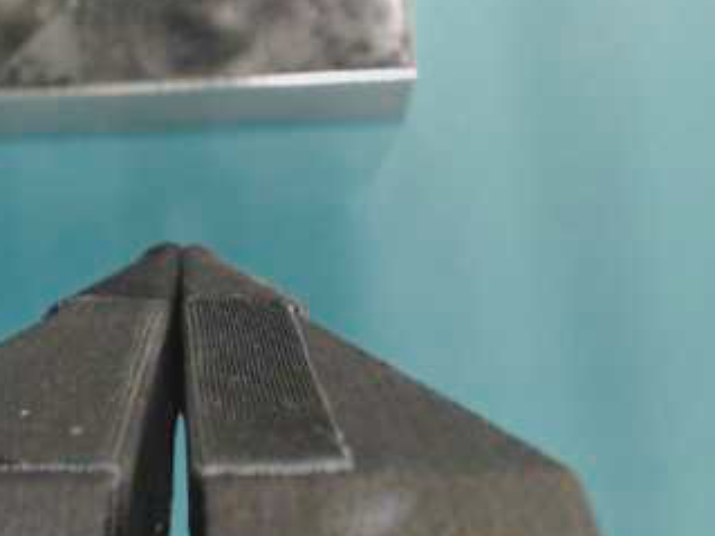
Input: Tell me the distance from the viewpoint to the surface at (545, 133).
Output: Roughly 12.9 in from the viewpoint.
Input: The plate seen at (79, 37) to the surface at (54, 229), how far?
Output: Somewhere around 1.7 in.
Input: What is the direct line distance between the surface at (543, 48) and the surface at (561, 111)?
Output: About 0.6 in, straight-line.
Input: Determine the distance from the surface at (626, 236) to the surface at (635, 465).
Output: ~2.0 in
